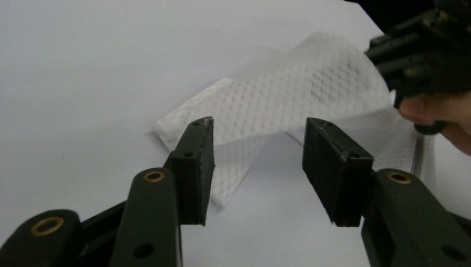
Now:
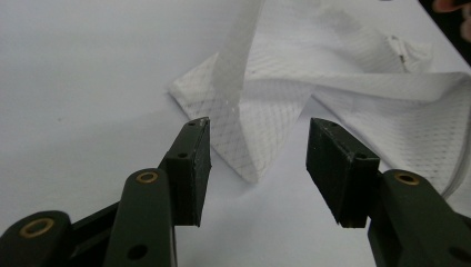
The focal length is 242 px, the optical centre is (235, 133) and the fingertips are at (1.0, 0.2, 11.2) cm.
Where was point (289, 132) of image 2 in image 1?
[257, 161]
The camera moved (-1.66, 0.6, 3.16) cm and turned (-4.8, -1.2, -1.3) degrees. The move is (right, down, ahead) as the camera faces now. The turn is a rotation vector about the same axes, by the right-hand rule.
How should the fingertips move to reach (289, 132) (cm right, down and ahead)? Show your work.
In image 1: (257, 161)
Lens distortion: small
Without the rotation = (257, 161) rotated by (4.8, 1.2, 1.3) degrees = (262, 141)
Parallax in x = 262 − 289 = -27 px
Pixels from centre = 262 − 235 = 27 px
Depth = (focal length × move right − pixels from centre × move ahead) / parallax = (242 × (-1.66) − 27 × 3.16) / (-27) = (-401.72 − 85.32) / (-27) = -487.04 / (-27) = 18.0 cm
Right of the camera = (x − centre x) × depth / focal length = (289 − 235) × 18.0 / 242 = 4.0 cm
Down from the camera = (y − centre y) × depth / focal length = (132 − 133) × 18.0 / 242 = -0.1 cm
From the fingertips = (right, down, depth) − fingertips = (4.0, -0.1, 18.0) − (1.0, 0.2, 11.2) = (3.0, -0.3, 6.8) cm
If I closed now, would that point be between the fingertips? no
